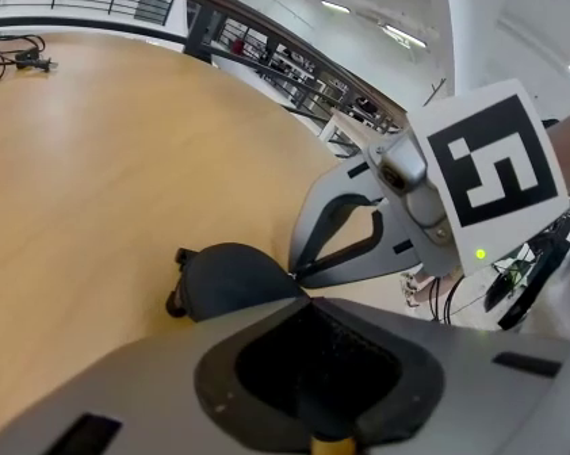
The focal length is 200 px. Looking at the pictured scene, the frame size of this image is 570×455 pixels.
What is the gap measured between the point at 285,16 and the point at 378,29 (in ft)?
9.083

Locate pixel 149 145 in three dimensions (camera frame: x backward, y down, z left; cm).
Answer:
(-21.4, -9.4, 16.7)

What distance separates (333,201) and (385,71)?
6.130 metres

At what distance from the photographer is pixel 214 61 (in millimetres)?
4009

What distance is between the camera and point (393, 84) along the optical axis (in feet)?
13.411

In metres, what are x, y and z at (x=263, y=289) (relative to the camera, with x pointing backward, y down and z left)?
(-0.132, 0.040, 0.014)

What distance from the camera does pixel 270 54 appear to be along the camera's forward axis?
11.497 feet

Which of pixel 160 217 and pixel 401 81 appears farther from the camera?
pixel 401 81

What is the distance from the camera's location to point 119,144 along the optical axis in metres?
0.191

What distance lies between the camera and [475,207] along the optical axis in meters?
0.078

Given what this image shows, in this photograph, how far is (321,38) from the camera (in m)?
4.454

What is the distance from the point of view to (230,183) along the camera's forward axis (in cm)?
24.9

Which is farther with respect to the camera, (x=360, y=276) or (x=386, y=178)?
(x=360, y=276)

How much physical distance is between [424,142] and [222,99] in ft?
1.464

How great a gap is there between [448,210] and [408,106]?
5.963 metres

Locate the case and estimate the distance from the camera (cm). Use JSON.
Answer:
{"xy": [222, 276], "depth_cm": 13.0}

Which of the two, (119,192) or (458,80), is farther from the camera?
(458,80)

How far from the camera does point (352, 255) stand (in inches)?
5.98
